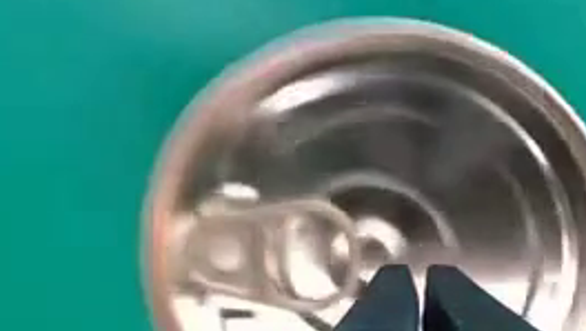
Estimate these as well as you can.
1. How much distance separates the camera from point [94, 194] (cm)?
I'd estimate 18.3 cm.
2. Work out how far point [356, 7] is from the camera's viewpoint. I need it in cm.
It's roughly 16.2 cm from the lens.
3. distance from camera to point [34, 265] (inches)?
Somewhere near 7.5 in.
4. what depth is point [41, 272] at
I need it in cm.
Around 19.0 cm.
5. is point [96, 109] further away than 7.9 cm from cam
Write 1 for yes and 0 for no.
1
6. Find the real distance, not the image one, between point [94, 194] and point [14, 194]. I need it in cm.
It's about 2.1 cm.
